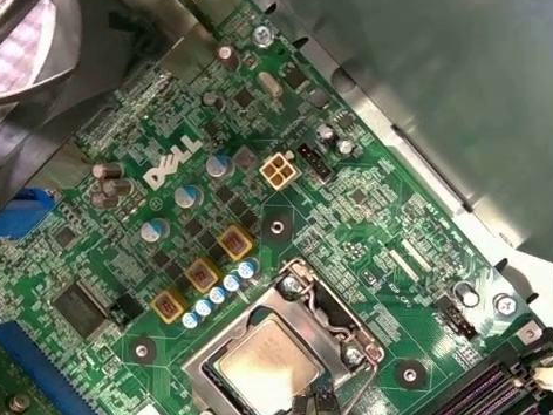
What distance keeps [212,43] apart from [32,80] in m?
0.06

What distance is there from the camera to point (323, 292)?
0.17 m

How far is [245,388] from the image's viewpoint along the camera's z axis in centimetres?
17.5

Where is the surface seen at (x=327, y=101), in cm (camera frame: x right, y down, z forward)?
(1.9, -3.9, 17.1)

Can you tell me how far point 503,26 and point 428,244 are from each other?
115 mm

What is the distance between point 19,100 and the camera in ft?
0.41

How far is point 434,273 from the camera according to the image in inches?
6.67

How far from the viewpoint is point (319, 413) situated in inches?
5.31

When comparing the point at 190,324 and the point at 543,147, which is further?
the point at 190,324

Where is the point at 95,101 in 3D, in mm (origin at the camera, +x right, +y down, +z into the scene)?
(-50, -29, 130)

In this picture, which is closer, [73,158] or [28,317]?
[73,158]

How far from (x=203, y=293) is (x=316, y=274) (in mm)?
45

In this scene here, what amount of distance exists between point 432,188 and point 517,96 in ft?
0.33

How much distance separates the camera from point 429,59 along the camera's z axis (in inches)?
3.81

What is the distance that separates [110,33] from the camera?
0.11m

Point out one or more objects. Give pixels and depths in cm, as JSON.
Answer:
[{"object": "cpu", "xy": [263, 373], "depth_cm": 17.4}, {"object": "grey panel", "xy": [475, 89], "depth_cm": 8.8}]

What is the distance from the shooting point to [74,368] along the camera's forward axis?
19.1cm

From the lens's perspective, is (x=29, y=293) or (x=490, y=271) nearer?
(x=490, y=271)
